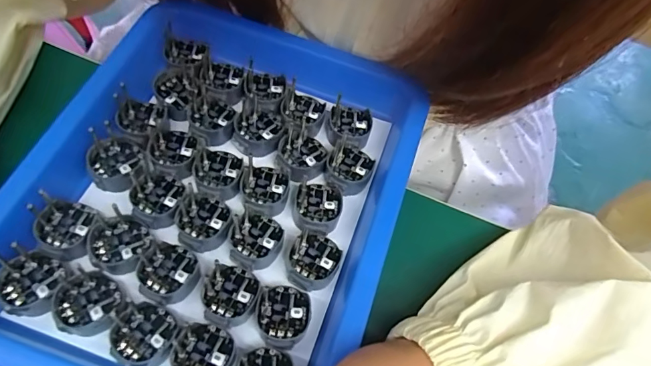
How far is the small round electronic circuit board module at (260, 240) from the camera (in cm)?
22.4
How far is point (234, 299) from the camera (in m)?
0.205
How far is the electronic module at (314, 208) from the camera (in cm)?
23.5
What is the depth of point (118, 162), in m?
0.228
